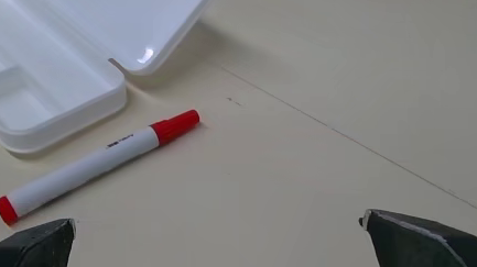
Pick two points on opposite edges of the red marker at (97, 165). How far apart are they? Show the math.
Real size ≈ 13.4 cm
Edge pixels: (0, 214), (199, 114)
Size in the image = √((199 - 0)² + (214 - 114)²) = 223 px
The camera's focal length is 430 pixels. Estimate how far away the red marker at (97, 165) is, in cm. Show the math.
Distance from the camera = focal length × real size / size in the image = 430 × 13.4 / 223 = 25.8 cm
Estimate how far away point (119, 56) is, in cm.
30.1
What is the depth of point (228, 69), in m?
0.33
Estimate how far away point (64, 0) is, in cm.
34.1
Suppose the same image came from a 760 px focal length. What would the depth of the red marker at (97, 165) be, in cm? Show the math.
Distance from the camera = focal length × real size / size in the image = 760 × 13.4 / 223 = 45.7 cm
